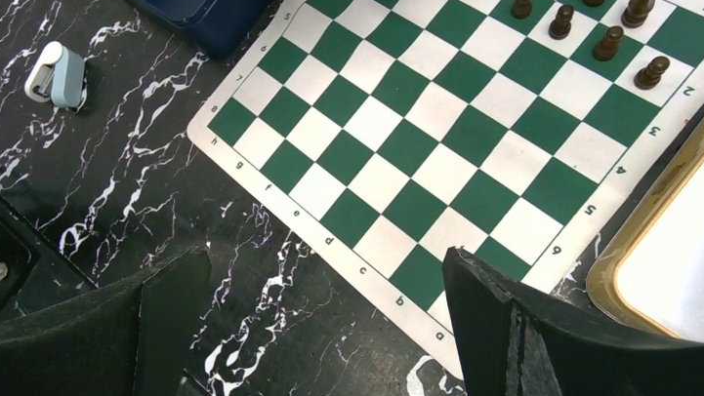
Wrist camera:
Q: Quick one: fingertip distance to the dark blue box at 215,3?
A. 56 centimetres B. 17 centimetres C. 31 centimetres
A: C. 31 centimetres
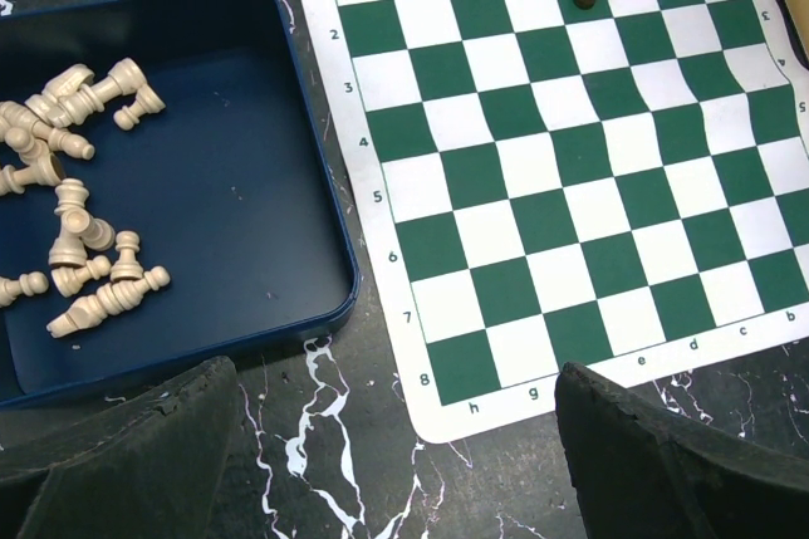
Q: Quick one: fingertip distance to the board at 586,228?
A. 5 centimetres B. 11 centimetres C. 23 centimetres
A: C. 23 centimetres
